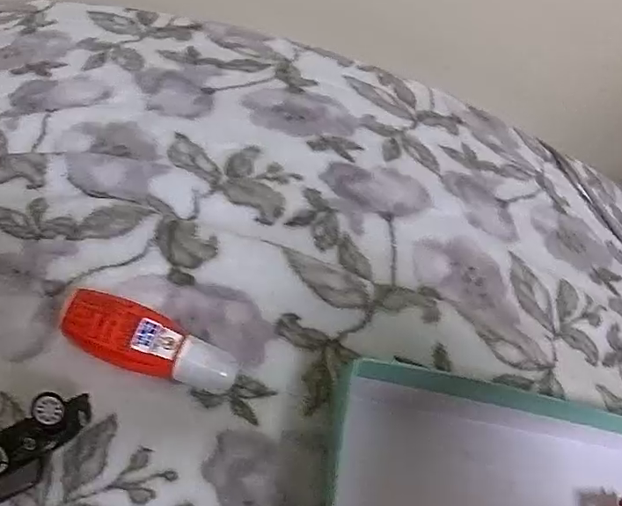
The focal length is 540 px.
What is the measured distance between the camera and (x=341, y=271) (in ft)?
0.886

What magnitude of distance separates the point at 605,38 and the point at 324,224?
0.340 meters

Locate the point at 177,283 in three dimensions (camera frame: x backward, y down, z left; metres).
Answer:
(-0.246, 0.013, 0.062)

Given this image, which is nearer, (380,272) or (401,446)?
(401,446)

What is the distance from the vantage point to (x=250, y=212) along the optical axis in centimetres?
28.6

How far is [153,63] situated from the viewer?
363 millimetres

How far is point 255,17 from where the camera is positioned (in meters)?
0.429

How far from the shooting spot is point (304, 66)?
15.96 inches

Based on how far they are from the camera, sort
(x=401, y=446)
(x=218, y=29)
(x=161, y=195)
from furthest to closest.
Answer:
(x=218, y=29), (x=161, y=195), (x=401, y=446)

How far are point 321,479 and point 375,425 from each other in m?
0.035

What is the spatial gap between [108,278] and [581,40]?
1.419 feet

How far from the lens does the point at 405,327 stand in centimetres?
26.4

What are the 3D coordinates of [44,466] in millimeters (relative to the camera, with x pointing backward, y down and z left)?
(-177, 78, 102)

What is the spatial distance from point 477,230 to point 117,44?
286mm

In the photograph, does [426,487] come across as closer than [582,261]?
Yes

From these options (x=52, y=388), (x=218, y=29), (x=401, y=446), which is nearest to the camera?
(x=52, y=388)

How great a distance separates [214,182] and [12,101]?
154mm

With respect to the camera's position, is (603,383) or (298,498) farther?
(603,383)

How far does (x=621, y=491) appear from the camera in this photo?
24.7 cm

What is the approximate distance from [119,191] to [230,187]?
59 millimetres

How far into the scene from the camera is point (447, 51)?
44.2 centimetres

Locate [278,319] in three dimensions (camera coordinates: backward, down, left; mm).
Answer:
(-247, 30, 15)

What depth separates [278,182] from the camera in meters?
0.307
